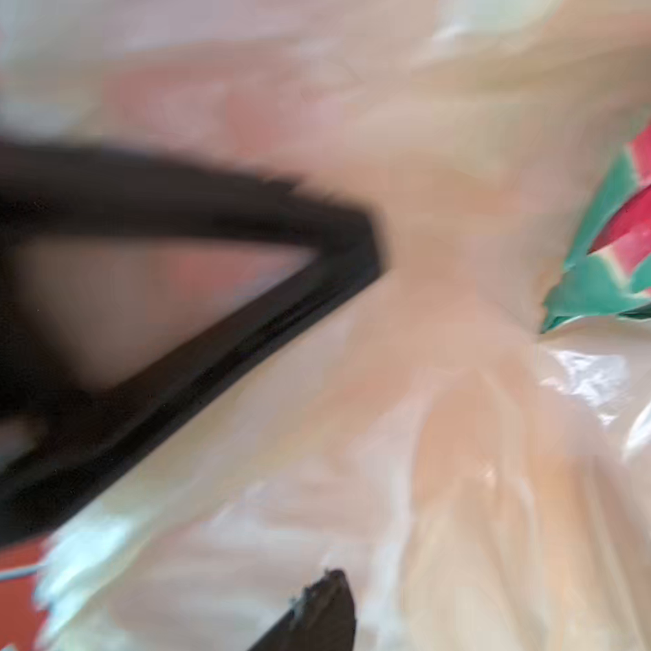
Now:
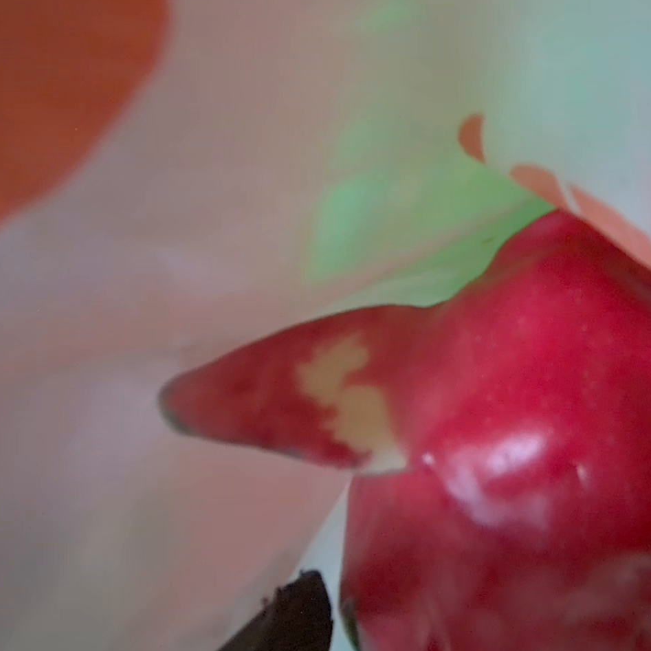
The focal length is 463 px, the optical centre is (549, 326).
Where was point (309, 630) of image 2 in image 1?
on the gripper
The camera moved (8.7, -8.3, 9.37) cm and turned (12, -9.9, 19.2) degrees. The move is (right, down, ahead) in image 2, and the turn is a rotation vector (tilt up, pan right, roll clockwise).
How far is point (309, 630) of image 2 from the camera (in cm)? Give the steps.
In image 1: it moves with the camera, so can't triangulate
Depth by eye ≈ 8.5 cm
